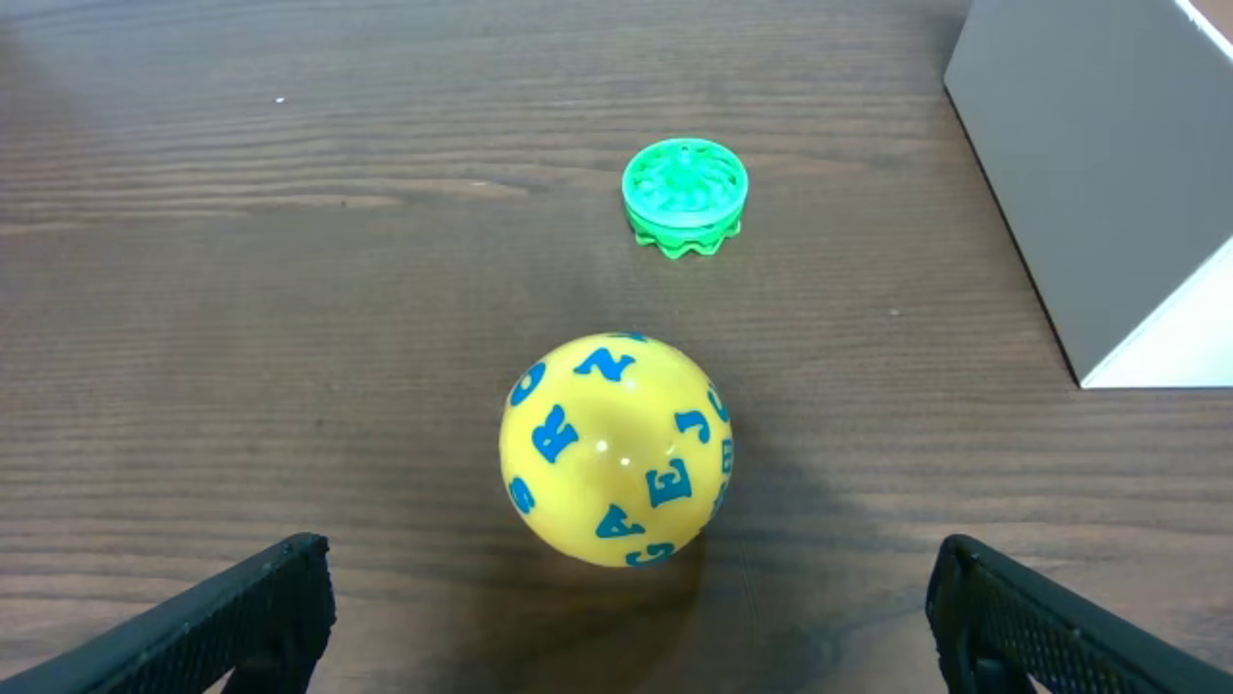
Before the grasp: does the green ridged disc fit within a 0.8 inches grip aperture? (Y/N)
N
